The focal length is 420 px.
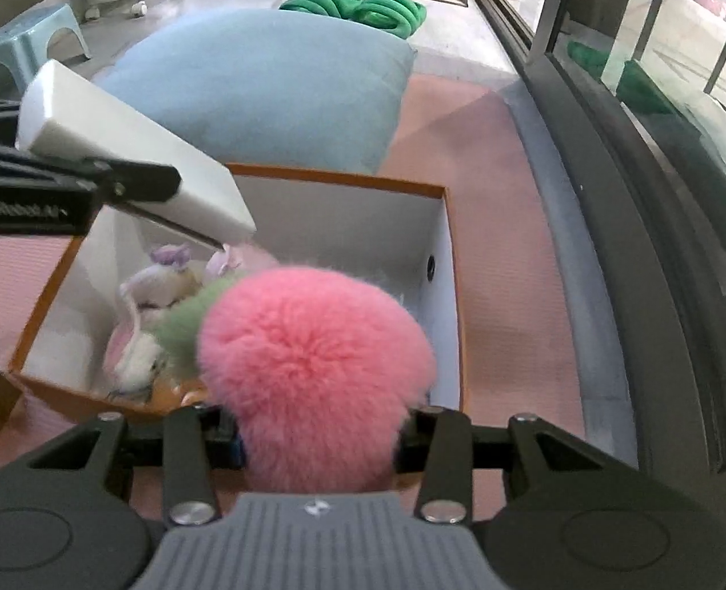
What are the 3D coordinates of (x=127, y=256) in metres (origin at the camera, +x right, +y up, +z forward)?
(-0.205, 0.032, 0.317)

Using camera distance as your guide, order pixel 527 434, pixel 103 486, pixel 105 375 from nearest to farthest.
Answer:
pixel 103 486, pixel 527 434, pixel 105 375

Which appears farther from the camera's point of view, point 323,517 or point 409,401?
point 409,401

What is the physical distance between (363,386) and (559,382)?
30.2cm

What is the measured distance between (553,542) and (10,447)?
40.1 centimetres

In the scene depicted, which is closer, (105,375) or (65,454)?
(65,454)

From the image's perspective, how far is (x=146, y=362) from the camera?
27.0cm

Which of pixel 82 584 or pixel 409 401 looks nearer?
pixel 82 584

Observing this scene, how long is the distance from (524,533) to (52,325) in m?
0.298

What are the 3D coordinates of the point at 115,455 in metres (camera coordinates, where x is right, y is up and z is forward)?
(-0.047, -0.032, 0.065)

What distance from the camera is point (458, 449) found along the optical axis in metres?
0.078

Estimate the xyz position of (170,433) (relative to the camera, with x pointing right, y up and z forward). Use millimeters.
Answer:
(-40, -30, 77)

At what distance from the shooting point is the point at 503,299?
386mm

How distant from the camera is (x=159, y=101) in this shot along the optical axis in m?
0.367

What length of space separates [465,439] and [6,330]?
1.440 ft

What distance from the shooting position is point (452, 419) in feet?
0.303

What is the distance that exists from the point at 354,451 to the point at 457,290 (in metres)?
0.193

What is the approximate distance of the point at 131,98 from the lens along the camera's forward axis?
369 millimetres

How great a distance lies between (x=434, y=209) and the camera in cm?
33.0

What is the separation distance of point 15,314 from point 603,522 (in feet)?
1.550

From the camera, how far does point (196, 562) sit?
4.0 centimetres

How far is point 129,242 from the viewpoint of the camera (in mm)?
319

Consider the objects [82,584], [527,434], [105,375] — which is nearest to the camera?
[82,584]
